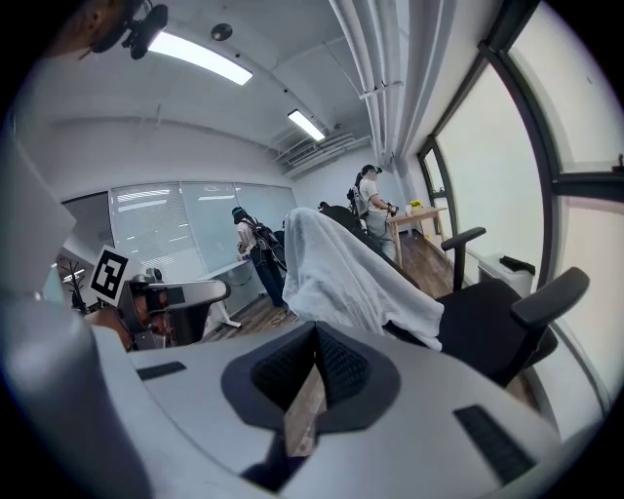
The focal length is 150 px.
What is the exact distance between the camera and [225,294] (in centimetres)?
16.9

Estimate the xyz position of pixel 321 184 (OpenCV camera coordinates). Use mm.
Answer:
(165, -2042, 4240)

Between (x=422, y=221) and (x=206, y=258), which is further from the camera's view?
(x=422, y=221)

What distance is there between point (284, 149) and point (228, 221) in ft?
8.787

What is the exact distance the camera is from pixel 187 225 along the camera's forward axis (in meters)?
1.851

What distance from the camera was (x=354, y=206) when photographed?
6.397 feet

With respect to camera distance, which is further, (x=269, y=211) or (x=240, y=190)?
(x=269, y=211)

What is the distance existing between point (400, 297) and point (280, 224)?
3.784 meters

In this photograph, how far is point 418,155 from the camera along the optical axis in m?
2.200

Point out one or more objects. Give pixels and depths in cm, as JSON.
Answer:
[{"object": "garment", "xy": [341, 273], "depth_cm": 29.2}]

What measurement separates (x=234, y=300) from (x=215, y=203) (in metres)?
1.779

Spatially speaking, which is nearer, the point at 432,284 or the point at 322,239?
the point at 322,239

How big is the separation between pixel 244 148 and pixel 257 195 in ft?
4.188

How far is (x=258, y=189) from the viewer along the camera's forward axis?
3303 mm

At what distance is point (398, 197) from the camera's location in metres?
3.325

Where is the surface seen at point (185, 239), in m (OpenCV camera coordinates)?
(-1.979, -0.189, 1.804)

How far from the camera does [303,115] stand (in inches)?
75.91

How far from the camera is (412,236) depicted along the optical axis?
3.281 metres
